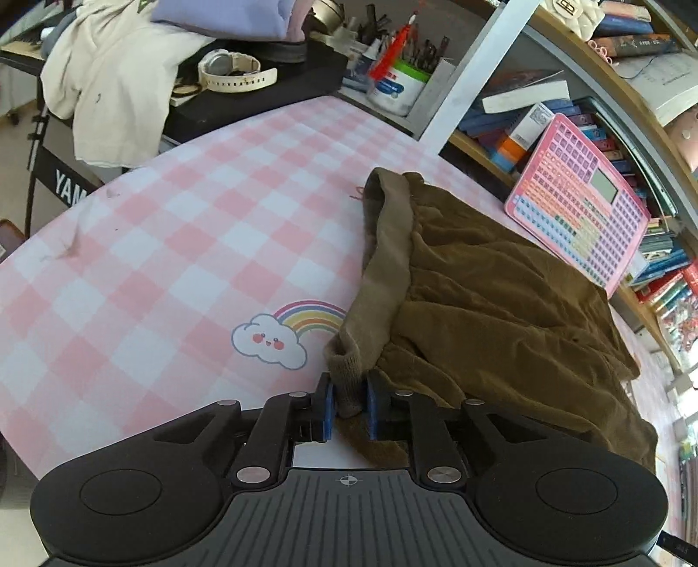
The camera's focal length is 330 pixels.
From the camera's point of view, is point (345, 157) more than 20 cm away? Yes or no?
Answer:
yes
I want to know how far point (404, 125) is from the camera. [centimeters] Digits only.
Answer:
53.8
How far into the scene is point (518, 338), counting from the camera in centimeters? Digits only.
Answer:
22.3
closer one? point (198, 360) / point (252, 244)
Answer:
point (198, 360)
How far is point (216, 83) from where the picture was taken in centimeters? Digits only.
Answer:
27.7
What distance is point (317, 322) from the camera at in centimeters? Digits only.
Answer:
19.5
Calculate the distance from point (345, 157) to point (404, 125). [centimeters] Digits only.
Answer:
27.8
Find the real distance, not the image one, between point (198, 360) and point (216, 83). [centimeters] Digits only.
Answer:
30.5
